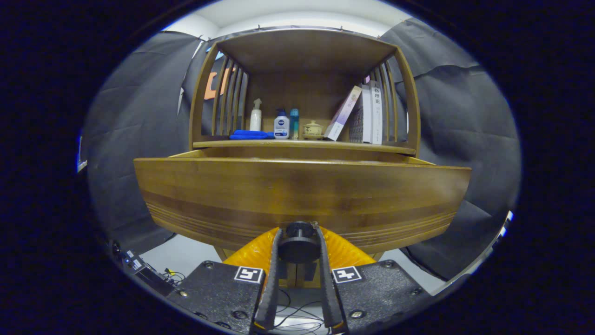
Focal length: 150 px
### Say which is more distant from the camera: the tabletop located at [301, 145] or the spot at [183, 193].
the tabletop located at [301, 145]

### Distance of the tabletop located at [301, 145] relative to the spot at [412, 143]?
26.7 cm

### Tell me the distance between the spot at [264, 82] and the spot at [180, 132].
82.8 cm

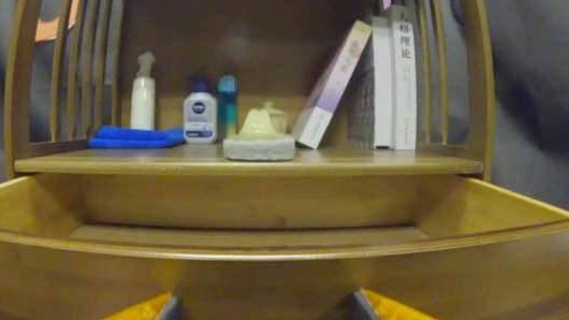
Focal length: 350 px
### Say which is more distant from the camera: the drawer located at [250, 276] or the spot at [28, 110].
the spot at [28, 110]

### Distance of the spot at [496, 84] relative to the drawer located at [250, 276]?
104.6 cm

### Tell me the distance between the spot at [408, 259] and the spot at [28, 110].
41.9 cm

